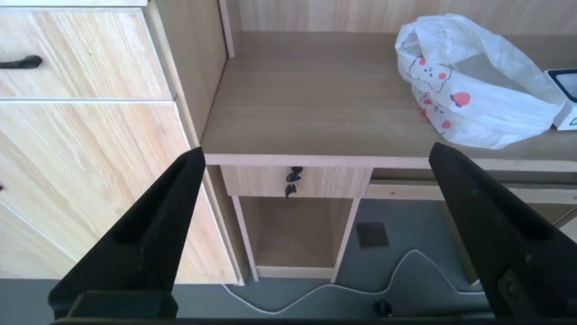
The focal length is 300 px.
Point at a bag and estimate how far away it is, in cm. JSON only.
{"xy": [477, 81], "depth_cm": 49.4}
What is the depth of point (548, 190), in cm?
61.3
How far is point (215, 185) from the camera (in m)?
0.62
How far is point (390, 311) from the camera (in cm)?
101.6
